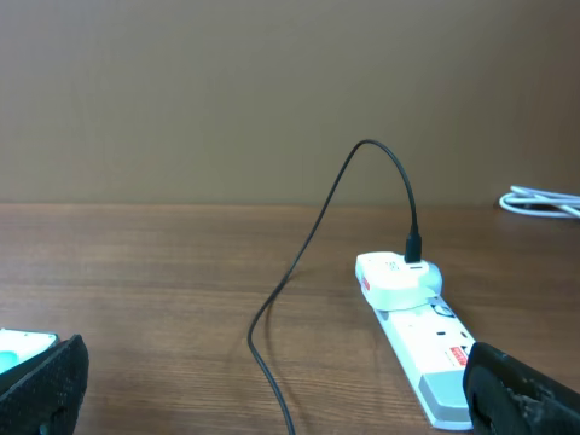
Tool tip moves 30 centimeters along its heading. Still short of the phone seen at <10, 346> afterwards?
No.
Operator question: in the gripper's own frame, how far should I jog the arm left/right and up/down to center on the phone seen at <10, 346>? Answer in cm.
24.1 centimeters to the left, then 18.0 centimeters down.
